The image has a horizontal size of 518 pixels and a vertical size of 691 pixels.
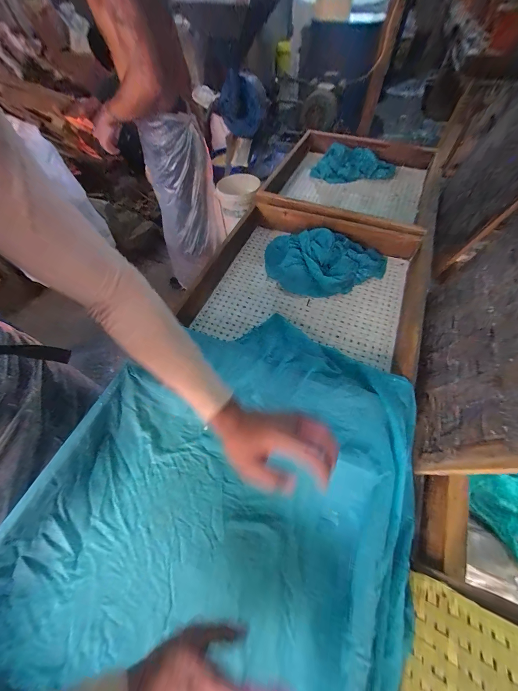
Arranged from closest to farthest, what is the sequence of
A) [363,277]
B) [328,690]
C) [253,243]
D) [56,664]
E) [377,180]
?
[328,690] → [56,664] → [363,277] → [253,243] → [377,180]

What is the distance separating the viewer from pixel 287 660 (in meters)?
0.341

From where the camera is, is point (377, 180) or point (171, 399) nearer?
point (171, 399)

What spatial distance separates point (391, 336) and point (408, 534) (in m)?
0.392

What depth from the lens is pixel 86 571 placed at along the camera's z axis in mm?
401

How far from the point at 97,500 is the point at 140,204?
236.9 cm

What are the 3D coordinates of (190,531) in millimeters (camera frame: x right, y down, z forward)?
(-113, 307, 425)

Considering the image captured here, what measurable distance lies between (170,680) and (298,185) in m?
1.248

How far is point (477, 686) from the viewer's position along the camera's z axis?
266mm

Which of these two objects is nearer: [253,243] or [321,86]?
[253,243]

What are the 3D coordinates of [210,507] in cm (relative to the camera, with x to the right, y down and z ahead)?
(-8.2, 27.7, 44.2)

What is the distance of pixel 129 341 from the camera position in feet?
1.144

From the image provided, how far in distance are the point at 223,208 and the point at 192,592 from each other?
194.0 centimetres

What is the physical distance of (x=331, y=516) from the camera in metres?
0.415

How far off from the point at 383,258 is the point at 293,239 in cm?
26.0

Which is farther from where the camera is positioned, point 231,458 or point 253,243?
point 253,243

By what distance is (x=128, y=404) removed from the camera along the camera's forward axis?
19.62 inches

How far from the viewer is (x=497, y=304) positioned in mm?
442

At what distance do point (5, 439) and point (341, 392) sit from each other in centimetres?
57.3

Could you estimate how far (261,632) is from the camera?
14.24 inches

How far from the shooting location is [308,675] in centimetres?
32.7

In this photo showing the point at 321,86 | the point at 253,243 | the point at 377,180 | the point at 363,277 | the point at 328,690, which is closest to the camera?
the point at 328,690

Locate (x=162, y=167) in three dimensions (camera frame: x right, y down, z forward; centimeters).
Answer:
(-36.4, -67.0, 97.1)
